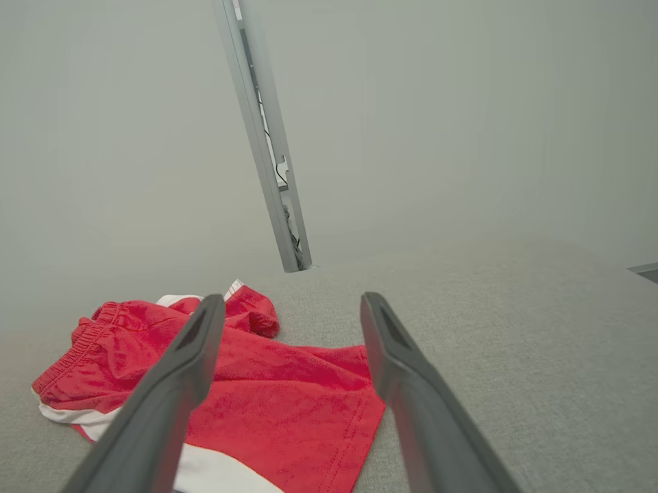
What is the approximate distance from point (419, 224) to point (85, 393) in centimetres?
65.4

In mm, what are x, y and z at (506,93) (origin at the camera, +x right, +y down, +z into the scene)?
(329, -286, 665)

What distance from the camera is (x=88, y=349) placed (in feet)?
0.92

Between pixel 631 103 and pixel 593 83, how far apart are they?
92 millimetres

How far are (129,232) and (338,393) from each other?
0.65 m

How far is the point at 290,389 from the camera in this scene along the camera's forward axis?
0.23 metres

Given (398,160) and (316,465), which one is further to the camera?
(398,160)

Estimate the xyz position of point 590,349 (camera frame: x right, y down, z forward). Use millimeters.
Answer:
(179, 71, 251)

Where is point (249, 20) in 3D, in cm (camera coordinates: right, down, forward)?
(-14.1, -40.5, 58.3)

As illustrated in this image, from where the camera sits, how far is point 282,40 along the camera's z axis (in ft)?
1.97

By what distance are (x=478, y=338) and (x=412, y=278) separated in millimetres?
116

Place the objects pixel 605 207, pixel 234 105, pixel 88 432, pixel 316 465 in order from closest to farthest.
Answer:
pixel 316 465
pixel 88 432
pixel 234 105
pixel 605 207

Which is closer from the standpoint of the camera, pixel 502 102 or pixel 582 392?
pixel 582 392

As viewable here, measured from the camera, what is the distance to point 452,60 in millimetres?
637

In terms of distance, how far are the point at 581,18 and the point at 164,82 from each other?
0.76 metres

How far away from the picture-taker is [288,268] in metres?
0.76

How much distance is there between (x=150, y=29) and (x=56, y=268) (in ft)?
1.81

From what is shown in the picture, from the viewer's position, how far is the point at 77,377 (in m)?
0.26

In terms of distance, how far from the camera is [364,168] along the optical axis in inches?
27.48

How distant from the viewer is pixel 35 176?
618 millimetres

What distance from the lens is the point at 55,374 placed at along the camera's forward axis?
261mm

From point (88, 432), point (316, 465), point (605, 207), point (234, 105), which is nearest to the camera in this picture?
point (316, 465)

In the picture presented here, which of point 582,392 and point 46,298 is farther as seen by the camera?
point 46,298
